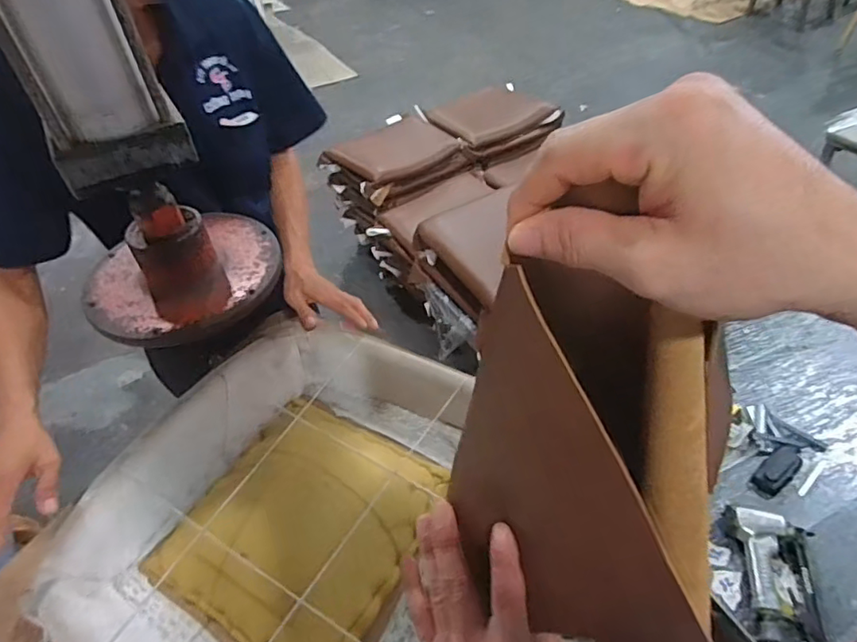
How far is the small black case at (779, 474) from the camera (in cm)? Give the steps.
Edge pixels: (756, 491), (798, 448)
Real span ~ 11.5 cm
Span in pixels = sqrt((798 - 756)**2 + (491 - 448)**2) = 60 px
Focal length ~ 560 px
Depth = focal length * real span / span in pixels = 560 * 11.5 / 60 = 107.3 cm
